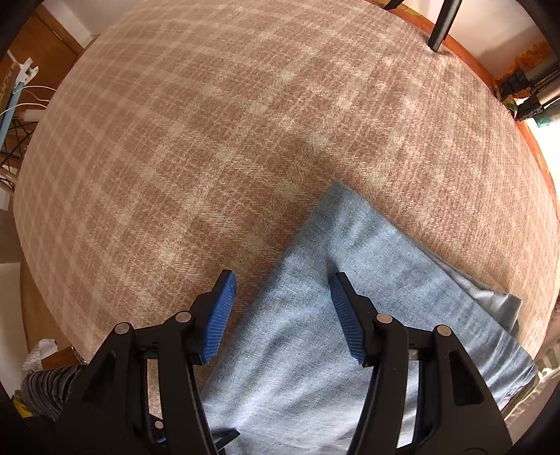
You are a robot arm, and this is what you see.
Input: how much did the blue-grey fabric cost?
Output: can't tell from a photo
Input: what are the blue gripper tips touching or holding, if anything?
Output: looks like the blue-grey fabric
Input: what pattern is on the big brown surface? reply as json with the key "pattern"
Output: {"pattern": "checked"}
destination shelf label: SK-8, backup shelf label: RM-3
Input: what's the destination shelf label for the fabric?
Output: the destination shelf label is SK-8.
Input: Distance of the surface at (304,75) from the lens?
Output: Estimated at 7.5 inches.
